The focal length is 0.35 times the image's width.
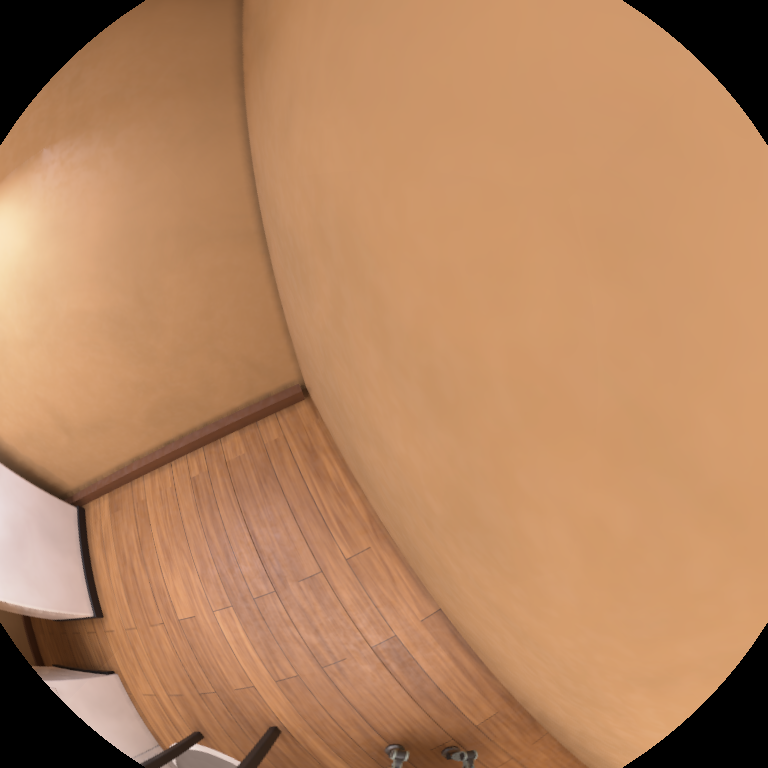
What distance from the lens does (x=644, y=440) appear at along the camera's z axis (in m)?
0.085

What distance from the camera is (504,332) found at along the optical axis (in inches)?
5.91

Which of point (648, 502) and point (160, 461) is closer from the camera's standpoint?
point (648, 502)

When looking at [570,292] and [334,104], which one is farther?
[334,104]

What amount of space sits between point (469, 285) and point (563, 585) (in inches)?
10.83

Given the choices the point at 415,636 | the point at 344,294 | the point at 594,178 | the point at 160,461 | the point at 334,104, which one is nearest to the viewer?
the point at 594,178

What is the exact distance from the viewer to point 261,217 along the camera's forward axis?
80.4 cm

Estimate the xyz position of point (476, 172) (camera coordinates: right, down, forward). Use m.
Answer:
(0.050, -0.113, 0.109)

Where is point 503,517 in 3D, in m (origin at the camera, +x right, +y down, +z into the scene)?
(0.117, 0.131, 0.227)

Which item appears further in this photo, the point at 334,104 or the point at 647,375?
the point at 334,104

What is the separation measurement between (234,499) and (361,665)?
3.438 ft

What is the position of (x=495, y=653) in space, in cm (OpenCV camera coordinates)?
(33.3, 80.4, 47.6)

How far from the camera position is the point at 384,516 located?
3.302ft

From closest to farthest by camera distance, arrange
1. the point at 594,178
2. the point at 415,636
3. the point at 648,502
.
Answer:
the point at 594,178, the point at 648,502, the point at 415,636

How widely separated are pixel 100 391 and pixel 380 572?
158.6cm

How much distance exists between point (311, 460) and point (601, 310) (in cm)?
143.6

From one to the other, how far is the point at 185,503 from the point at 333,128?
5.598 ft

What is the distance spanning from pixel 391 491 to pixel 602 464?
0.591m

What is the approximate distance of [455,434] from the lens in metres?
0.254

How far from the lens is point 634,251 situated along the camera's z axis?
6.4 cm

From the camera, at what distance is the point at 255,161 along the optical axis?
58.0cm

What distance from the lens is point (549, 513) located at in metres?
0.165

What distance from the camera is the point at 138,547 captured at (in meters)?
0.916
